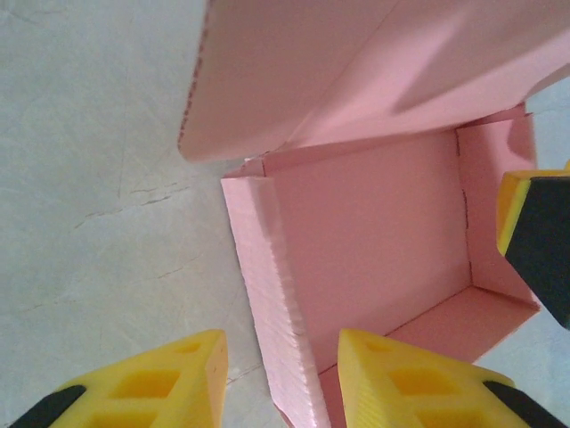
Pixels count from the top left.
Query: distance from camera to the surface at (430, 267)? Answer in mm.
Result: Around 194 millimeters.
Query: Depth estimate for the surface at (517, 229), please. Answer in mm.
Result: Around 137 millimeters.
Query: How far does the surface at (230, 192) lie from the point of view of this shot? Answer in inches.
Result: Around 5.0 inches.
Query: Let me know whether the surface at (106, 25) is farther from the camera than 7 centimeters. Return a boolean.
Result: True
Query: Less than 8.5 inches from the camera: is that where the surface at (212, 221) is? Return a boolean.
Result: True
